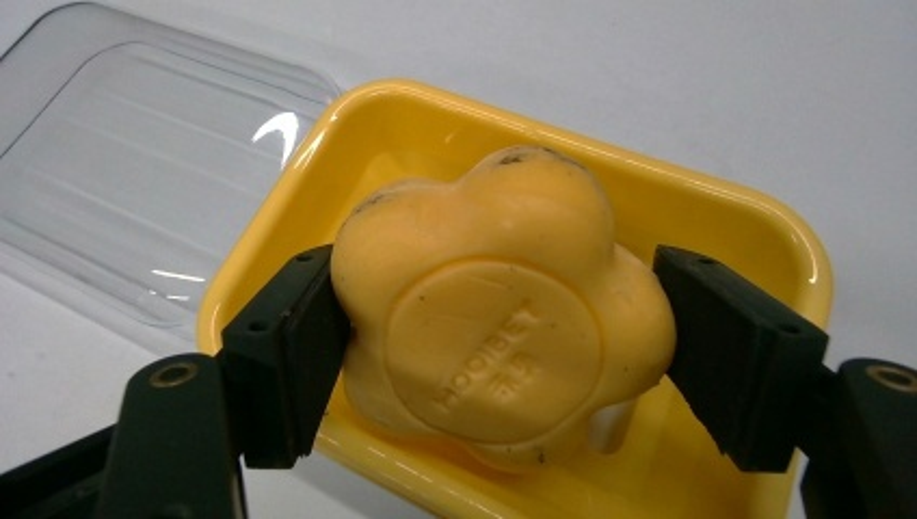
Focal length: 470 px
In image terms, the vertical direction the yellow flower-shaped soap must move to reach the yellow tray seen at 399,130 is up.
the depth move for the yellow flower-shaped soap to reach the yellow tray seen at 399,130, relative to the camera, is farther
